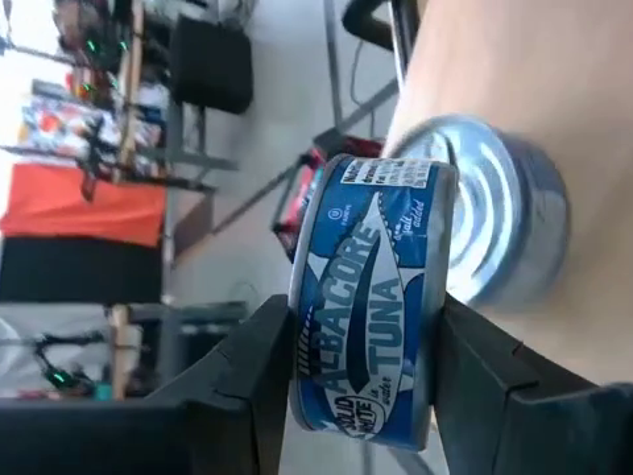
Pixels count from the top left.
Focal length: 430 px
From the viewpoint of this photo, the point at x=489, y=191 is 6.5 in away.
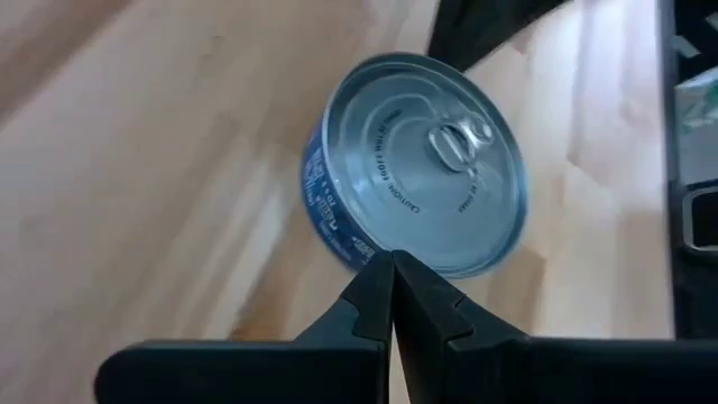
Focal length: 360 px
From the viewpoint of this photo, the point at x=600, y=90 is 10.2 in away.
